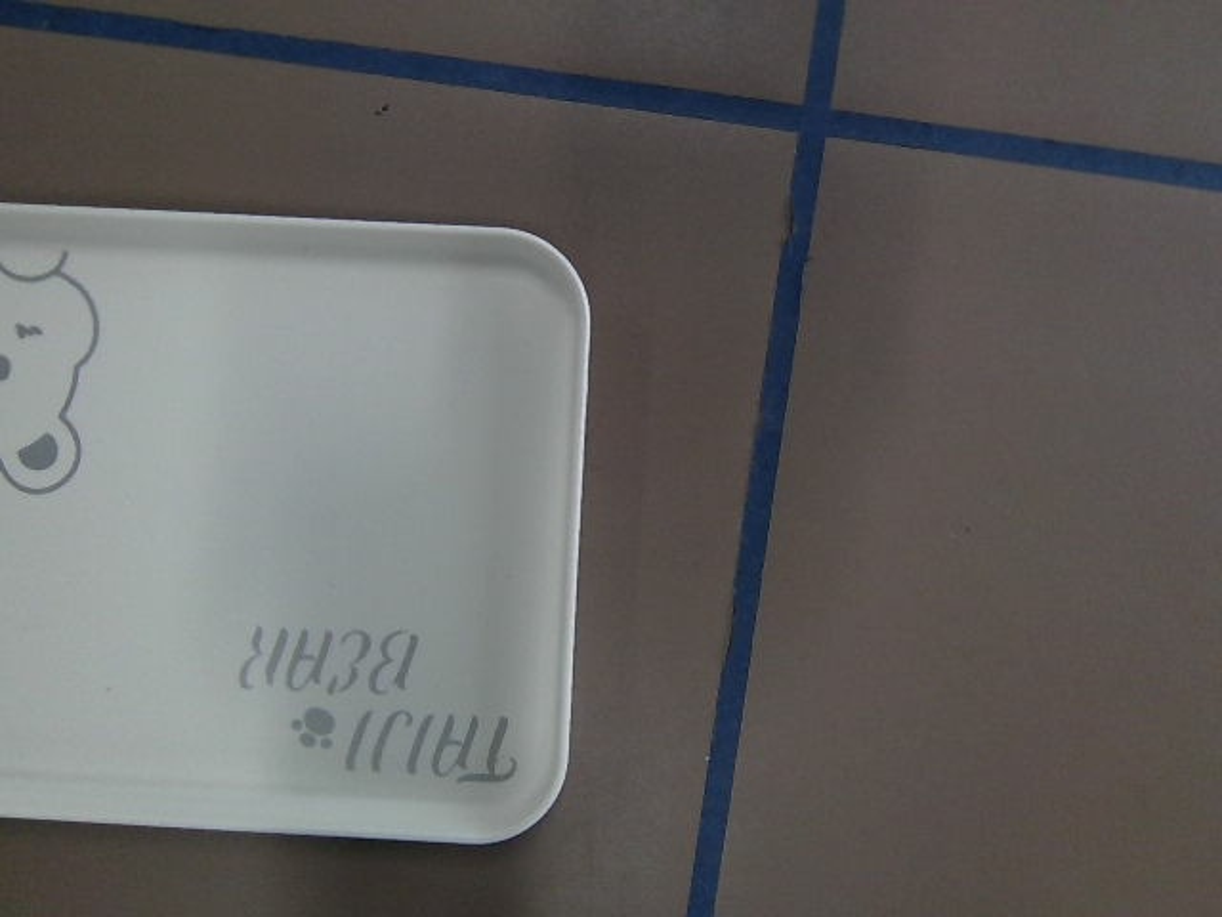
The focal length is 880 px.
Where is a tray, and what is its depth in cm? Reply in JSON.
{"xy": [291, 438], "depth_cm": 33.1}
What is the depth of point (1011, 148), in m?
0.33
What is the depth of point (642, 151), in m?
0.33
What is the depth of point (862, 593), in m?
0.33
